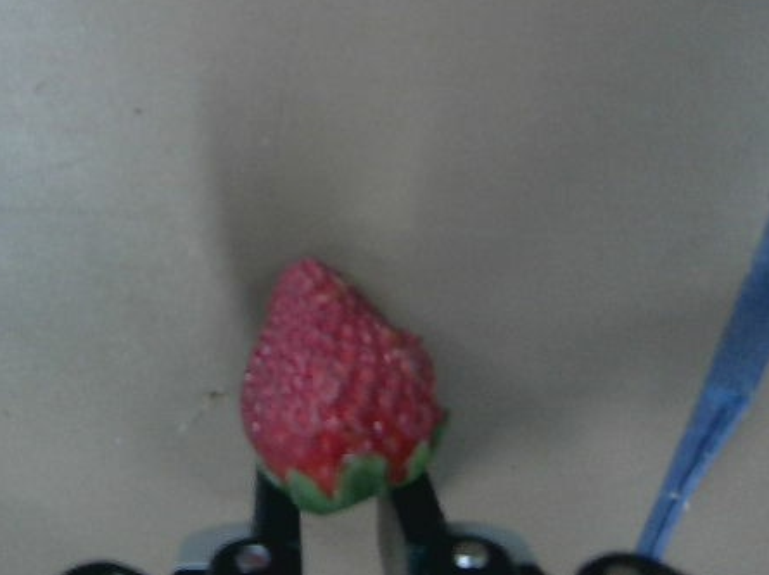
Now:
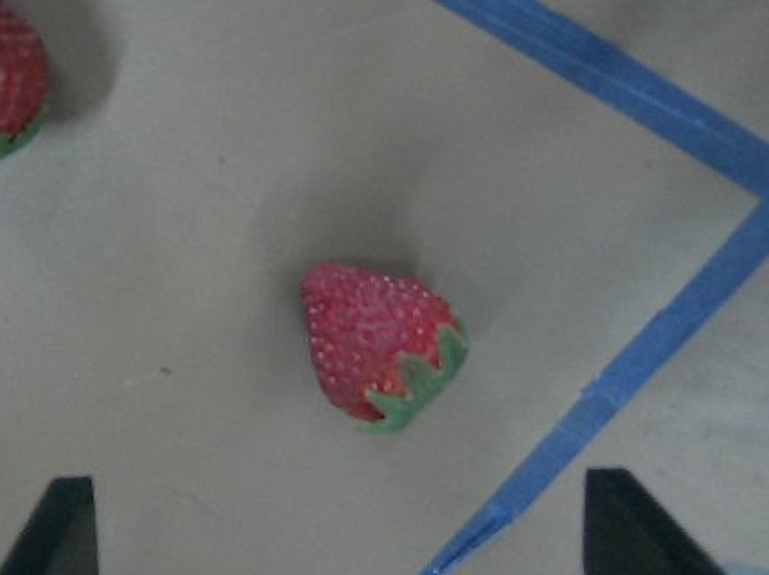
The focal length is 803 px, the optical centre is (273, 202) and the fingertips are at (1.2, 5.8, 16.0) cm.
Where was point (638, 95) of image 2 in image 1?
out of view
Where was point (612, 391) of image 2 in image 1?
out of view
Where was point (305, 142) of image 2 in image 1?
[226, 36]
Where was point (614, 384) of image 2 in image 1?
out of view
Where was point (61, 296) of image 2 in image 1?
[49, 360]
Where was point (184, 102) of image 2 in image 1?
[49, 64]
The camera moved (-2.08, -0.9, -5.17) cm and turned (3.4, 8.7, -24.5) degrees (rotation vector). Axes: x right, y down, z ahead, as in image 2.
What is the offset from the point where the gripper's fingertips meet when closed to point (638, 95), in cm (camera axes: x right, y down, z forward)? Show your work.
Match in image 1: out of view, so can't triangulate
Depth ≈ 15.9 cm
Right of the camera = (x - centre x) · depth / focal length = (638 - 273) · 15.9 / 803 = 7.2 cm
Down from the camera = (y - centre y) · depth / focal length = (95 - 202) · 15.9 / 803 = -2.1 cm
From the fingertips = (right, down, depth) - fingertips = (7.2, -2.1, 15.9) - (1.2, 5.8, 16.0) = (6.0, -7.9, -0.1) cm
Would closing now pinch that exact spot? no
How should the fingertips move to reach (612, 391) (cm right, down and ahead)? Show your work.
Match in image 1: out of view, so can't triangulate
Depth ≈ 18.7 cm
Right of the camera = (x - centre x) · depth / focal length = (612 - 273) · 18.7 / 803 = 7.9 cm
Down from the camera = (y - centre y) · depth / focal length = (391 - 202) · 18.7 / 803 = 4.4 cm
From the fingertips = (right, down, depth) - fingertips = (7.9, 4.4, 18.7) - (1.2, 5.8, 16.0) = (6.7, -1.4, 2.7) cm
Would closing now pinch that exact spot? no
